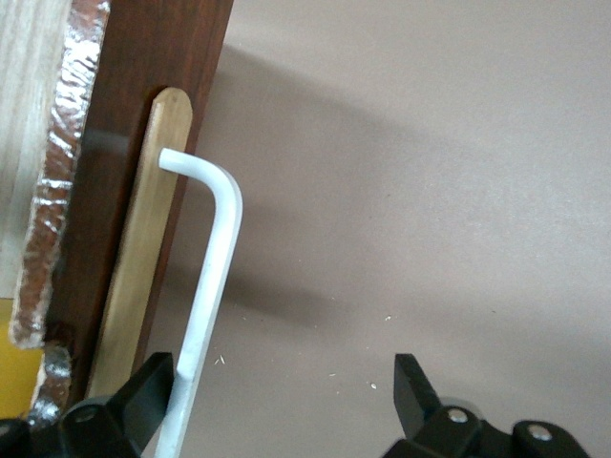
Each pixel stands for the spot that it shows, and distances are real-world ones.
dist the point at (515,373) to the point at (464,209): 13 centimetres
the point at (264,192) distance from the point at (299,141): 4 centimetres
the point at (264,192) depth (from camera): 27 centimetres
measured depth of the point at (464,209): 26 centimetres
the point at (299,141) depth: 27 centimetres
depth of the point at (238,420): 29 centimetres
